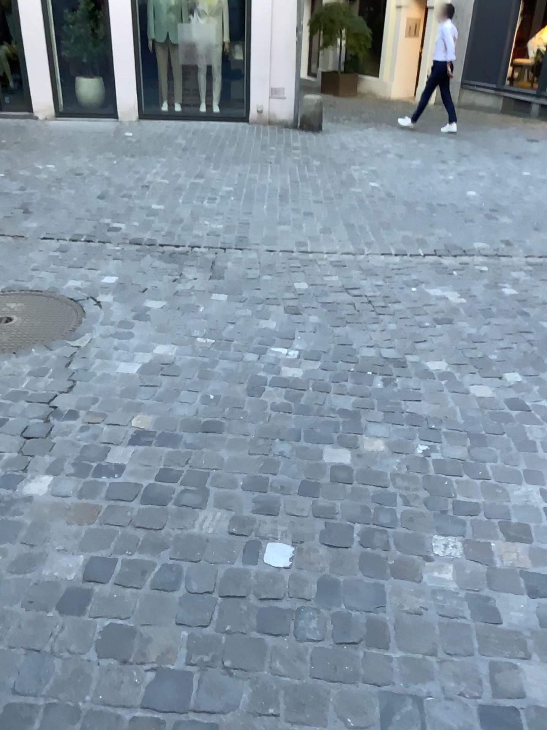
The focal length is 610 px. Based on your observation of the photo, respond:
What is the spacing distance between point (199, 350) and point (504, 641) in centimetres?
178

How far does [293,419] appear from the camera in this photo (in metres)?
2.37

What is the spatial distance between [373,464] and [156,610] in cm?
91

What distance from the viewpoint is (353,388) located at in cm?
259

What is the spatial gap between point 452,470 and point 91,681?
1.32 metres

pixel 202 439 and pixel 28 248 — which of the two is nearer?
pixel 202 439

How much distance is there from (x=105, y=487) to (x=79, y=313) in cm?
146

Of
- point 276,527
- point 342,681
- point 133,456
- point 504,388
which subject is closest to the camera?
point 342,681

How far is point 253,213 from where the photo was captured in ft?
16.4

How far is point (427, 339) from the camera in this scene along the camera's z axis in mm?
3041

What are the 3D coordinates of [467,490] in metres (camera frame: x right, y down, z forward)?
(0.64, 0.44, 2.01)

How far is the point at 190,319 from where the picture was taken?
10.3 feet

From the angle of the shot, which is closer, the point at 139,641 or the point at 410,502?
the point at 139,641

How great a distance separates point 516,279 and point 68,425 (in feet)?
9.48

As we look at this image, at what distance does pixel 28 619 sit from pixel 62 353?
1463 mm

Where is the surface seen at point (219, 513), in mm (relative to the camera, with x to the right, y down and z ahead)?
(-164, 483, 1882)

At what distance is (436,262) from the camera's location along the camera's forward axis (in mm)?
4090

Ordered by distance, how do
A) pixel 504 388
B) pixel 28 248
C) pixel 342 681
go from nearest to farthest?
pixel 342 681 < pixel 504 388 < pixel 28 248

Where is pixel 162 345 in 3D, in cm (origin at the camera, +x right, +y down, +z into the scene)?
(-52, -6, 288)

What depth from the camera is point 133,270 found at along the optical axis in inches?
148

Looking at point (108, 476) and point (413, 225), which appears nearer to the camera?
point (108, 476)

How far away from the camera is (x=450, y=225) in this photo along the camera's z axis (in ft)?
15.8

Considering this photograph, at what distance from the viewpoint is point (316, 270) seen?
388cm
